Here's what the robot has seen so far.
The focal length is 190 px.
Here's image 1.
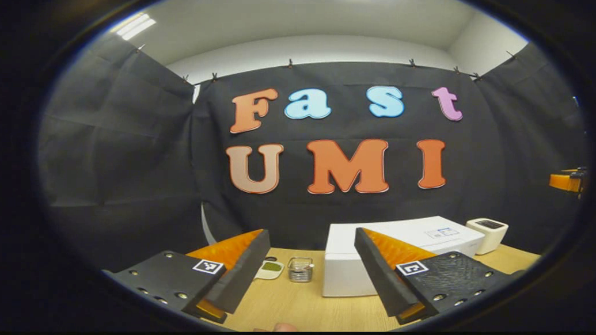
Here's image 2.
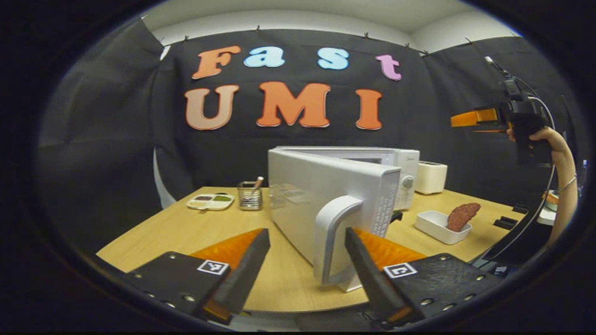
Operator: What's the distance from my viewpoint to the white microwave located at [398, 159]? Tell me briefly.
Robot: Roughly 42.0 centimeters.
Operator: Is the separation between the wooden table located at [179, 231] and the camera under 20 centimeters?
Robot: No
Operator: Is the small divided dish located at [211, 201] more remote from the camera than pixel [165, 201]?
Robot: No
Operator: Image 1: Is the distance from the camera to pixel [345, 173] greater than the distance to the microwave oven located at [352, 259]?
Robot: Yes
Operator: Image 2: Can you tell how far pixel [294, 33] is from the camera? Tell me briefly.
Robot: Maybe 92.3 centimeters.
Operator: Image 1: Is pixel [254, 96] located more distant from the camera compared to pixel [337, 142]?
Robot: Yes
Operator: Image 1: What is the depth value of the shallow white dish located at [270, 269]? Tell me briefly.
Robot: I'd estimate 65.8 centimeters.
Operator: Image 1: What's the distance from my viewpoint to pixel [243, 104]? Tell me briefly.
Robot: Around 105.0 centimeters.
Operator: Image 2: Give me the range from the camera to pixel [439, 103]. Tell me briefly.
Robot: Maybe 94.0 centimeters.
